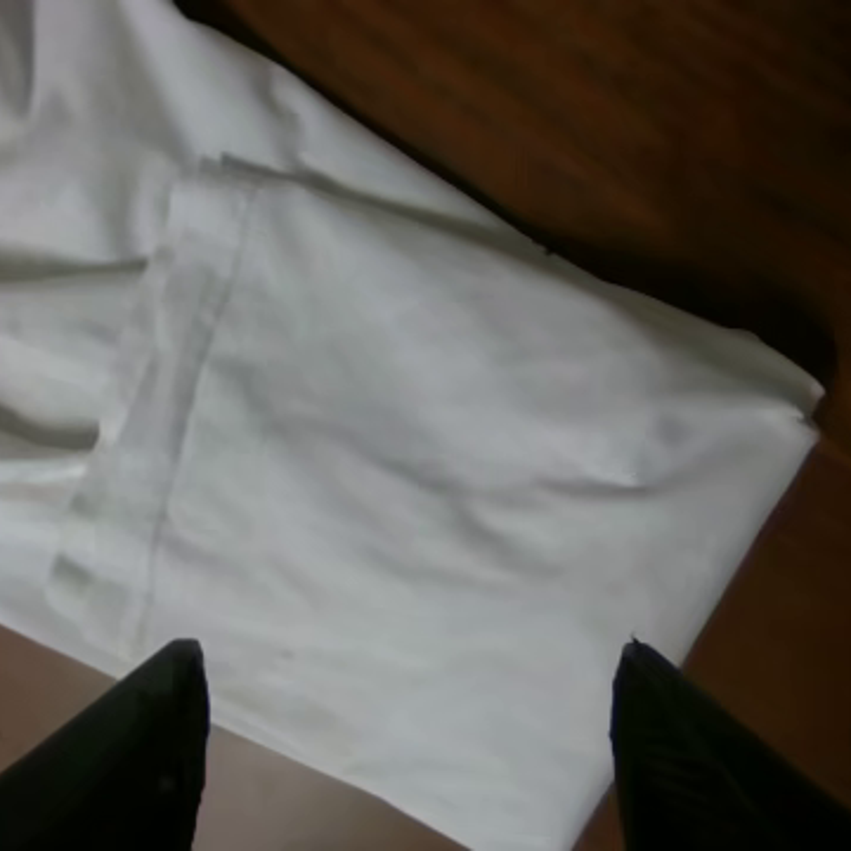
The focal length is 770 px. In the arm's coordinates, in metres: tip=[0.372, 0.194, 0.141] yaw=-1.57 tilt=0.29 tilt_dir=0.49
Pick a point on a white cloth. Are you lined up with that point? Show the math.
White cloth: at (426, 483)
Where the gripper would land: (478, 452)
Error right in the image ≈ -0.017 m
Error up in the image ≈ -0.011 m
Image right, in the arm's axes = (cos(yaw), sin(yaw)) = (cos(-1.57), sin(-1.57)) = (0.001, -1.000)
Image up, in the arm's axes = (-sin(yaw), cos(yaw)) = (1.000, 0.001)
Move = error right × image right + error up × image up = -0.017 × (0.001, -1.000) + (-0.011) × (1.000, 0.001) = (-0.011, 0.017) m
Goal = tip + move = (0.372, 0.194) + (-0.011, 0.017) = (0.361, 0.211) m
Distance to move = √((-0.011)² + 0.017²) = 0.02025 m
Lined up (within 0.02 m)? 0.02025 ≥ 0.02, so no
